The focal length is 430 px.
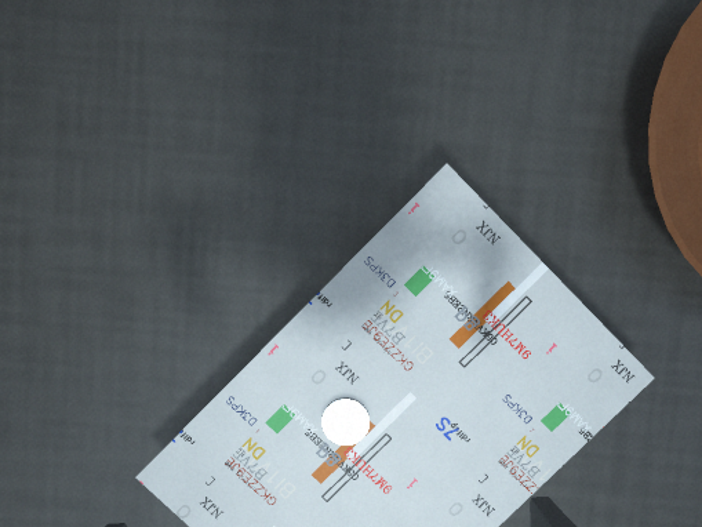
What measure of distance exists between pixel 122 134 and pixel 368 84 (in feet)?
0.38

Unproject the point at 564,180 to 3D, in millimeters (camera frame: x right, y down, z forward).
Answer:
(100, -39, 195)

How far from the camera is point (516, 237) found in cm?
17.7

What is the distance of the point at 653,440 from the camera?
196 mm

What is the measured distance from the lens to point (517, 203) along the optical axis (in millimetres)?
197

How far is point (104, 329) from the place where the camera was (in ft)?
0.68

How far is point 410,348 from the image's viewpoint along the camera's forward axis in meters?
0.18

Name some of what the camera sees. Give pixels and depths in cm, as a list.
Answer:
- book (436, 396): 17.9 cm
- coin (345, 421): 17.9 cm

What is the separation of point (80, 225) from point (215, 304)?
0.07 m

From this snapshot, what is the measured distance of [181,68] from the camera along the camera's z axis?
7.95 inches

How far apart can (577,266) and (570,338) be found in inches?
1.52

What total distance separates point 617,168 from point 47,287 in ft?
0.89

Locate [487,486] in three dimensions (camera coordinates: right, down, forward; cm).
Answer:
(6.0, 9.8, 17.9)

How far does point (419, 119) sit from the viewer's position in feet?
0.65

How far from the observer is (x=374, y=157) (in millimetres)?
199
